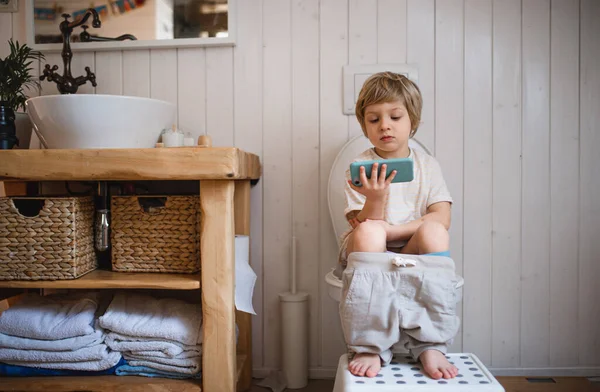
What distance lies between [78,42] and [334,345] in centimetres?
146

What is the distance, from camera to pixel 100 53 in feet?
5.71

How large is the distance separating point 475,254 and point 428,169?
503 millimetres

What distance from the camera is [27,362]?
1352 millimetres

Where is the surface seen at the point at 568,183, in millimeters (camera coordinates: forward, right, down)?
(1646, 947, -44)

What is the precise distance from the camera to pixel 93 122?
51.3 inches

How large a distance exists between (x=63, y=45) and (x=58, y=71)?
0.16m

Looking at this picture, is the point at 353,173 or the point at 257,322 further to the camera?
the point at 257,322

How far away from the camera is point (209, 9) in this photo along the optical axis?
5.49 ft

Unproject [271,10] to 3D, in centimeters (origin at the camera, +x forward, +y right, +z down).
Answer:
(168, -10, -67)

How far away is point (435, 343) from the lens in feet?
3.46

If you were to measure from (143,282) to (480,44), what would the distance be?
1362 mm

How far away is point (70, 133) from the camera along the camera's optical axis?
4.32ft

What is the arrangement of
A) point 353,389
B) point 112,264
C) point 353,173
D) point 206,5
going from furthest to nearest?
point 206,5
point 112,264
point 353,173
point 353,389

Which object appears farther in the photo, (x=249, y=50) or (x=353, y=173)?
(x=249, y=50)

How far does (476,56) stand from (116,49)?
4.28ft

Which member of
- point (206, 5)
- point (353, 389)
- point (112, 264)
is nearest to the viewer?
point (353, 389)

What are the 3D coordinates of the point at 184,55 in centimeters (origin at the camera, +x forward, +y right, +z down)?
(172, -43, -52)

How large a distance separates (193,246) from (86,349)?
412 mm

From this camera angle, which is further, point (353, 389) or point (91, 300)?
point (91, 300)

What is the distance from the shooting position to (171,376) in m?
1.34

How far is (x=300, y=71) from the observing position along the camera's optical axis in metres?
1.68

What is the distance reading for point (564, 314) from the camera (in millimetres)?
1659
